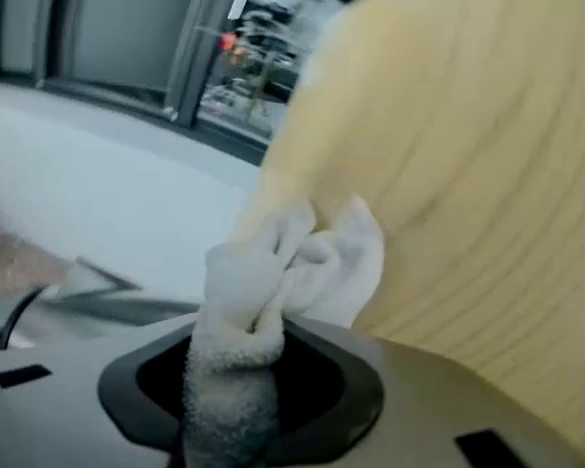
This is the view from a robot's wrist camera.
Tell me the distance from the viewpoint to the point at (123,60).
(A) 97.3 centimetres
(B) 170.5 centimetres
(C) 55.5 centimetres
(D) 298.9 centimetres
C

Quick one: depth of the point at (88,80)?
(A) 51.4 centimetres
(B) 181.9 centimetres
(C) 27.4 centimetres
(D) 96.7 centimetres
A

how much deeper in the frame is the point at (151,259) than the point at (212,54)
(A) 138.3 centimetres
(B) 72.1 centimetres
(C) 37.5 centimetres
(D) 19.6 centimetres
C

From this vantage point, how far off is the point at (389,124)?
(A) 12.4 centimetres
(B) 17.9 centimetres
A

